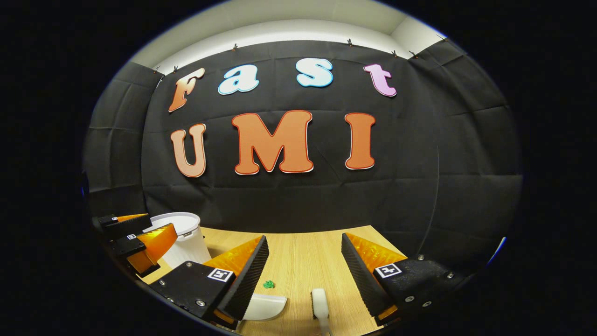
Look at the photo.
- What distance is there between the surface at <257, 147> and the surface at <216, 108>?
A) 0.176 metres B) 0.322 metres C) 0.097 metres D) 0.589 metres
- B
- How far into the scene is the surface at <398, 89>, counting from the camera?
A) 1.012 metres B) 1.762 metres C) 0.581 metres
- C
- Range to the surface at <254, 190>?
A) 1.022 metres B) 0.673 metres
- B
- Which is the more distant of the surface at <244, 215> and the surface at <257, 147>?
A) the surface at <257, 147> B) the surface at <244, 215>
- B
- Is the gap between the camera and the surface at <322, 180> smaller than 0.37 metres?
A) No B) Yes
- A
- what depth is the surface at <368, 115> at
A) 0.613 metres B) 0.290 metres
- A
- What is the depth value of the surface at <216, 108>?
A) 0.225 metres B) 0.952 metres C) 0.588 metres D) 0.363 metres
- C
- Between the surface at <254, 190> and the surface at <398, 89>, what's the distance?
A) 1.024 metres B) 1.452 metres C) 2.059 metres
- A
